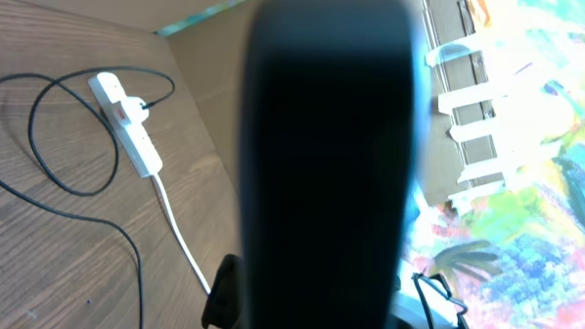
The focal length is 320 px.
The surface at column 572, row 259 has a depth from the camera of 109.3 centimeters.
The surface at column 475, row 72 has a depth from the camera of 94.4 centimeters.
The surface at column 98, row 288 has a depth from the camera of 44.0 centimeters.
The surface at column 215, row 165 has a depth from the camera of 101.0 centimeters.
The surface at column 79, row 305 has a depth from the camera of 40.6 centimeters.
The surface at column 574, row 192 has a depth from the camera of 102.9 centimeters.
